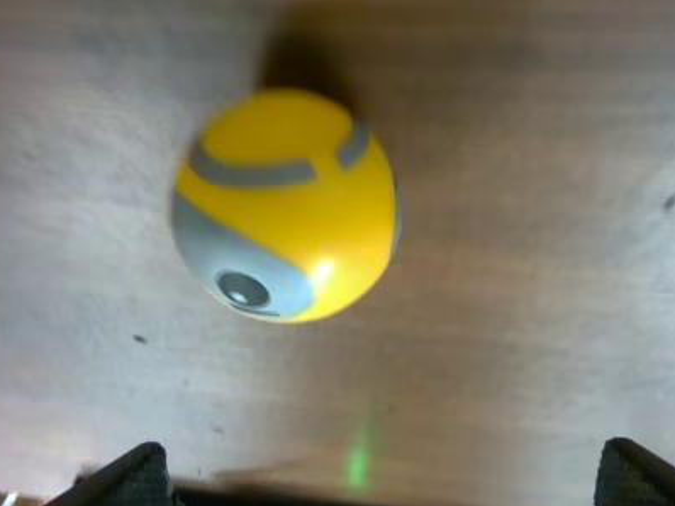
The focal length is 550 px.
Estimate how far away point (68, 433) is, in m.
0.338
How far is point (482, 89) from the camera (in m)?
0.144
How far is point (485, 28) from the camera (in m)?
0.133
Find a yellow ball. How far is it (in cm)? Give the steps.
Location: (284, 214)
Endpoints: (219, 119), (355, 299)
Size in pixels = √((355 − 219)² + (299 − 119)²) = 226 px
Actual size ≈ 5.2 cm
Distance from the camera = focal length × actual size ÷ size in pixels = 550 × 5.2 ÷ 226 = 12.7 cm
